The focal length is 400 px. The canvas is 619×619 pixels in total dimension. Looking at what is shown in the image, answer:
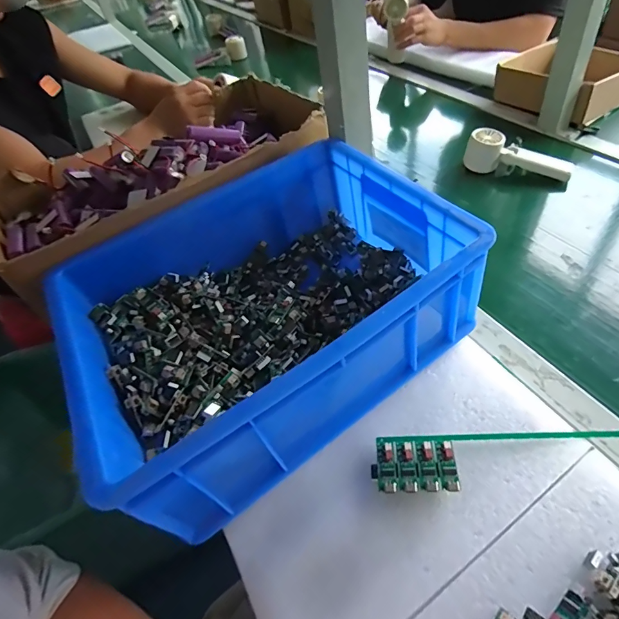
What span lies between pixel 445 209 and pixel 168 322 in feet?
0.94

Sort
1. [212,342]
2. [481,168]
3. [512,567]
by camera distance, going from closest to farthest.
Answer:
[512,567], [212,342], [481,168]

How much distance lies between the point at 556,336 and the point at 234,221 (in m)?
0.39

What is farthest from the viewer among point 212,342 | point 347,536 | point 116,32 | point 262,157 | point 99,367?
point 116,32

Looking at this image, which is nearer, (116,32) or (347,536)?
(347,536)

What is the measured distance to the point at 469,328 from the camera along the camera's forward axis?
1.303 ft

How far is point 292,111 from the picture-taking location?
2.143 ft

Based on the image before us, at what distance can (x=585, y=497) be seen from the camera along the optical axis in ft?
0.97

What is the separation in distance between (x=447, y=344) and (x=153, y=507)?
277 mm

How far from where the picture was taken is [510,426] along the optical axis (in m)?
0.34

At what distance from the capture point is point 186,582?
1.00 m

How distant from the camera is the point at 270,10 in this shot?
4.627 ft

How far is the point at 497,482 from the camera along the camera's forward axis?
12.48 inches

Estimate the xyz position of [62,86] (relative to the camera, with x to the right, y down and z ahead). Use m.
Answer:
(-0.564, -0.516, 0.907)

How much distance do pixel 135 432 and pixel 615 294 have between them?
523 mm

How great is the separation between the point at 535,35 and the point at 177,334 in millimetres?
1093

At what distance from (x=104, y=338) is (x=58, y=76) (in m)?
0.82

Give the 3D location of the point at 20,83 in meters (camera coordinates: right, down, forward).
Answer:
(-0.616, -0.489, 0.854)

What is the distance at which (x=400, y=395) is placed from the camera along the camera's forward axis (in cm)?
37.4

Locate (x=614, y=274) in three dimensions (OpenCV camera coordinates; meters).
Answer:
(0.378, -0.045, 0.459)

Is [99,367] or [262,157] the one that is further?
[262,157]

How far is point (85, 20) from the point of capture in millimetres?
1950
